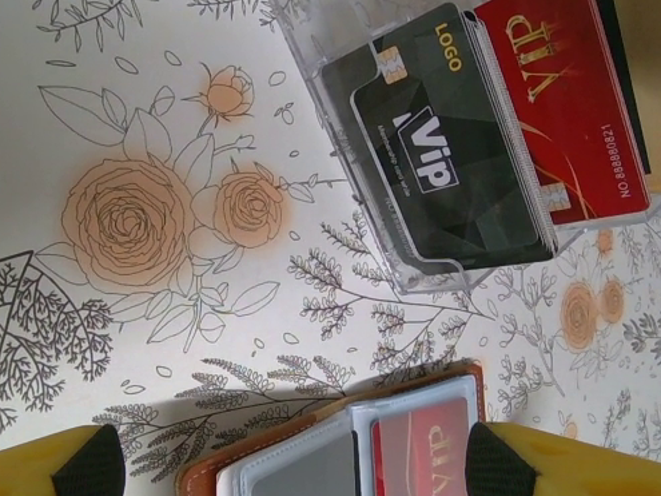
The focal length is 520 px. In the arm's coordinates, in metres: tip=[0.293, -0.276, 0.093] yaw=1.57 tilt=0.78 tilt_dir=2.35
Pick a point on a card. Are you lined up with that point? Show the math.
Card: pixel (544, 26)
Spot straight below the gripper: (145, 388)
Error right in the picture ≈ 0.115 m
Error up in the picture ≈ 0.116 m
Picture right, in the arm's axes = (cos(yaw), sin(yaw)) = (cos(1.57), sin(1.57)) = (0.001, 1.000)
Picture up, in the arm's axes = (-sin(yaw), cos(yaw)) = (-1.000, 0.001)
Move = error right · picture right + error up · picture up = 0.115 · (0.001, 1.000) + 0.116 · (-1.000, 0.001) = (-0.116, 0.115) m
Target = tip + move = (0.293, -0.276) + (-0.116, 0.115) = (0.177, -0.161) m
Distance to move = √((-0.116)² + 0.115²) = 0.163 m
Lined up (within 0.02 m)? 0.163 ≥ 0.02, so no
